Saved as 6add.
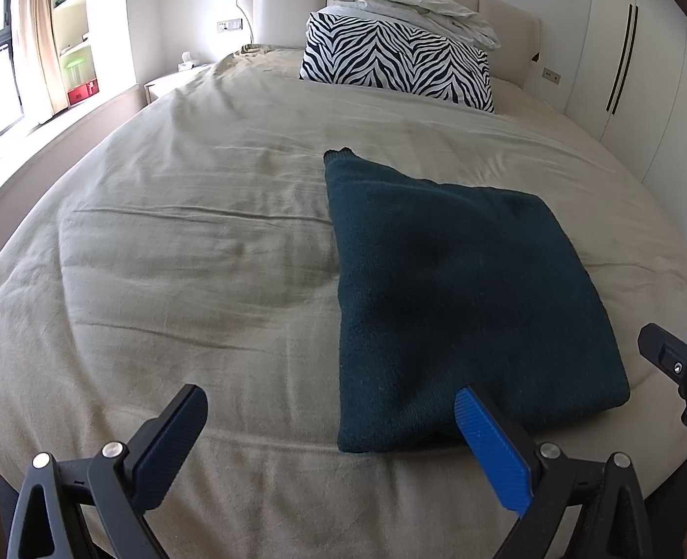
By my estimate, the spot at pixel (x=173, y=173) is 328 millimeters from the camera.
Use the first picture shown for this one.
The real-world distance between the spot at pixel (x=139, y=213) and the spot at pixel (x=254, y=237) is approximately 149 millimeters.
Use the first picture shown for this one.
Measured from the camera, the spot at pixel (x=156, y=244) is 243 millimeters away.
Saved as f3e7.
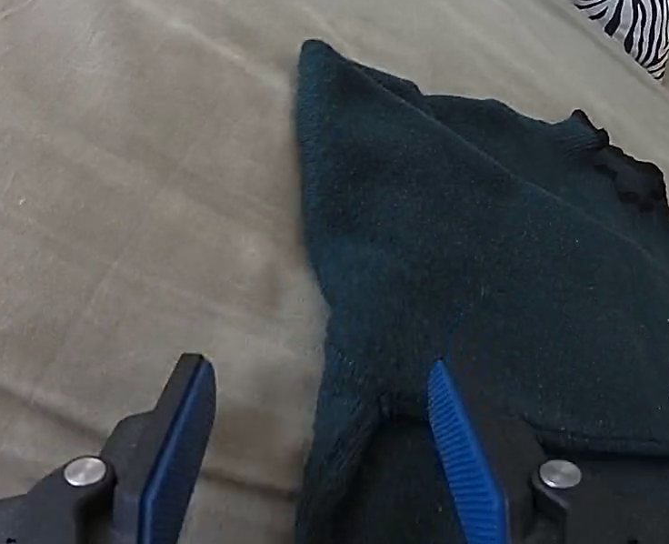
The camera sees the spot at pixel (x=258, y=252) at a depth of 163 millimeters.
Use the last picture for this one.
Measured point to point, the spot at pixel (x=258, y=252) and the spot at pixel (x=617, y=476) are 181 millimeters apart.
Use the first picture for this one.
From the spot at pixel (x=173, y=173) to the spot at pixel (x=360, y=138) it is 277 millimeters.
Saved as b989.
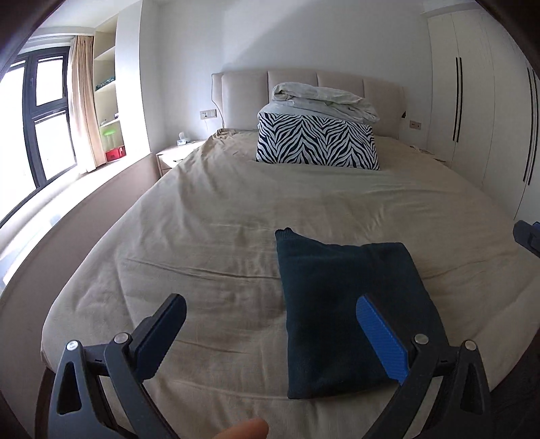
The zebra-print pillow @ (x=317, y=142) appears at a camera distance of 882 millimeters.
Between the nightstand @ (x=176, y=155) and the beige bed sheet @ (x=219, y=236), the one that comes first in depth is the beige bed sheet.
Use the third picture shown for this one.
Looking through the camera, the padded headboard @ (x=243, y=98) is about 1586 millimeters away.
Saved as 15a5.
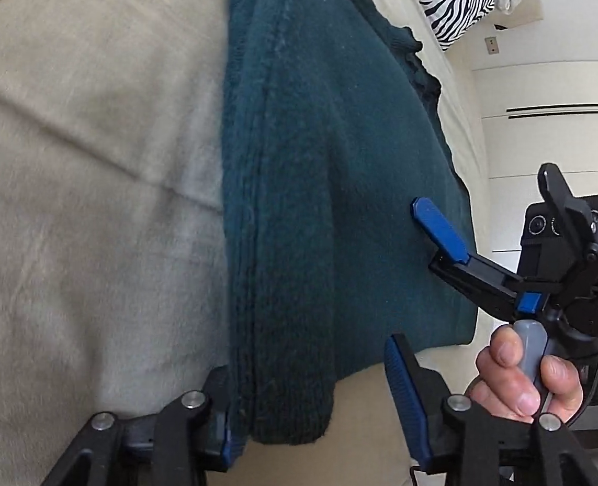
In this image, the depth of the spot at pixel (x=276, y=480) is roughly 119 millimeters.
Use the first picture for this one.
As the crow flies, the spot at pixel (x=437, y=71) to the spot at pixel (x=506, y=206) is 716 millimeters.
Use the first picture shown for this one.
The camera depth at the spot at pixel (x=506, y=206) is 274 millimeters.
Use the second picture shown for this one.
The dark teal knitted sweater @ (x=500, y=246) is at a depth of 226 millimeters.
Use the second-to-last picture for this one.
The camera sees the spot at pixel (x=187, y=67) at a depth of 1465 millimeters.
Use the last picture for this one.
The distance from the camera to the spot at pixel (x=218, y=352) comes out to 102 millimeters.
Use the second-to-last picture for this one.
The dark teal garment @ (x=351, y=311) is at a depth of 249 millimeters.
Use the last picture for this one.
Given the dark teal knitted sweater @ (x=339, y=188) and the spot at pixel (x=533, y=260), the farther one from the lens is the spot at pixel (x=533, y=260).
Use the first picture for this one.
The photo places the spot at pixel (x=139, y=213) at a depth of 272 millimeters.
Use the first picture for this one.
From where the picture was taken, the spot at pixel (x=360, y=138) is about 432 millimeters away.
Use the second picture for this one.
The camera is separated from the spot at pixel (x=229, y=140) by 177 millimeters.
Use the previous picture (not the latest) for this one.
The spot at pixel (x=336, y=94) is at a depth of 907 millimeters.
